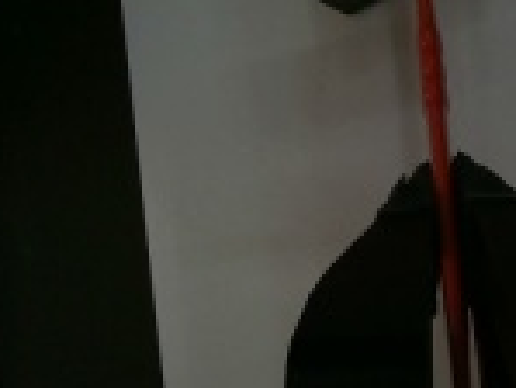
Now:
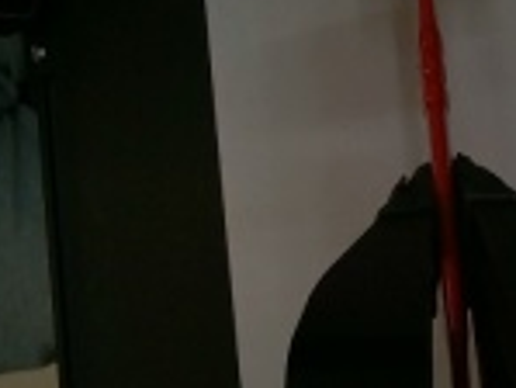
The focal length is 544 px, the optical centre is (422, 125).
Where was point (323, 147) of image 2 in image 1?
[240, 167]
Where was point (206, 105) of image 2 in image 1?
[129, 134]
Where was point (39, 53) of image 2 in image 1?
out of view
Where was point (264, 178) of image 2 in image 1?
[186, 200]
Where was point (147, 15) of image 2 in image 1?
[72, 50]
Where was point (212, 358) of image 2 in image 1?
[140, 378]
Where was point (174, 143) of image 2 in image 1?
[100, 172]
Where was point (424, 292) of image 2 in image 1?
on the gripper
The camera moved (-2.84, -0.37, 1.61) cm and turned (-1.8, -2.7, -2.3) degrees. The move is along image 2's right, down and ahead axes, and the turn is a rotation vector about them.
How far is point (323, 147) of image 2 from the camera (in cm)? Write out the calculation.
Match in image 1: (240, 167)
Lens distortion: small, but non-square pixels can throw off triangulation
Depth ≈ 22.7 cm
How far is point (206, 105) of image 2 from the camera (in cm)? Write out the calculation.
Match in image 1: (129, 134)
Lens distortion: small
Corrected for the turn = (129, 134) rotated by (1.8, 2.7, 2.3) degrees = (161, 106)
Shift in x = 161 - 206 = -45 px
Pixels from centre = 161 - 422 = -261 px
Depth = (focal length * move right - pixels from centre * move ahead) / shift = (544 * (-2.84) - (-261) * 1.61) / (-45) = (-1544.96 - (-420.21)) / (-45) = -1124.75 / (-45) = 25.0 cm
